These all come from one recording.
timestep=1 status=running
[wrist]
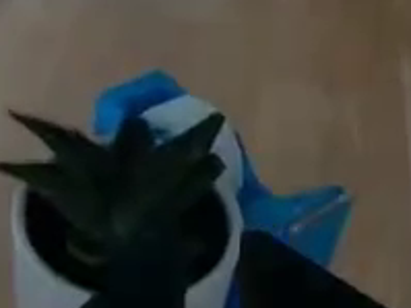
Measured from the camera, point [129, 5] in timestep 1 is 45.9 cm away.
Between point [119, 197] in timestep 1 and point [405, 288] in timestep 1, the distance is 16.3 cm.
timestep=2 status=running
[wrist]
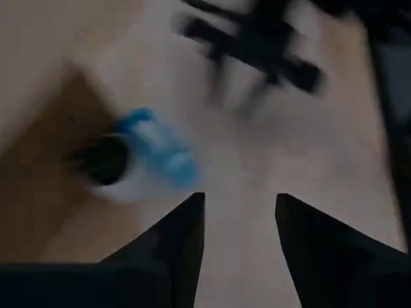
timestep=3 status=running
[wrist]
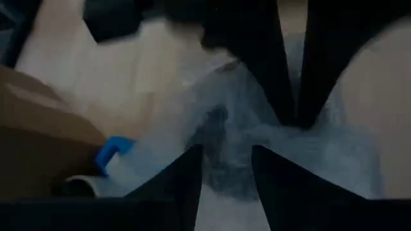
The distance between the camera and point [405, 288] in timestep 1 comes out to 31.1 cm.
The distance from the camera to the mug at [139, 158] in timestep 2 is 34.7 cm.
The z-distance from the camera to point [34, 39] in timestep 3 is 48.2 cm.
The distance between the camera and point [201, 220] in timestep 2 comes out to 9.2 cm.
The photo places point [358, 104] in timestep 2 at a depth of 41.1 cm.
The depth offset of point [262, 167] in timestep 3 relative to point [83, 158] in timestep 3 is -15.0 cm.
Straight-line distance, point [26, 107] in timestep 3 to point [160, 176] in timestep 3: 23.4 cm.
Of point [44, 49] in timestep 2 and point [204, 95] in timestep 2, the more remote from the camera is point [44, 49] in timestep 2.
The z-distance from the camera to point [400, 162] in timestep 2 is 33.9 cm.
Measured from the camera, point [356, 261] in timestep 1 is 31.9 cm away.
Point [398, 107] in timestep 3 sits 21.0 cm from the camera.
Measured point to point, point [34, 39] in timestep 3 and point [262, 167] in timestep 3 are 61.7 cm apart.
